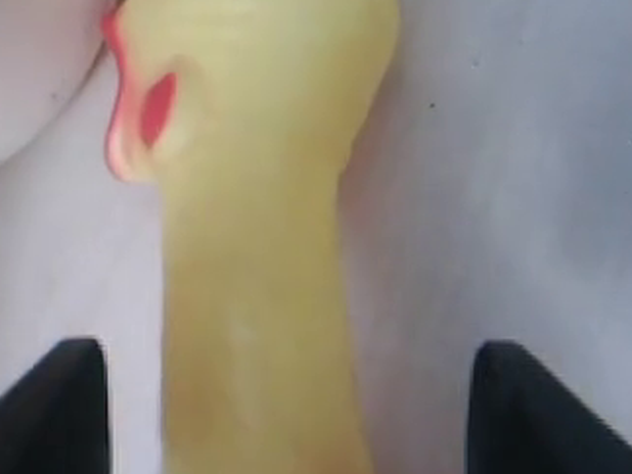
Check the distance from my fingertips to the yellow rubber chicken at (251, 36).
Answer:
around 53 millimeters
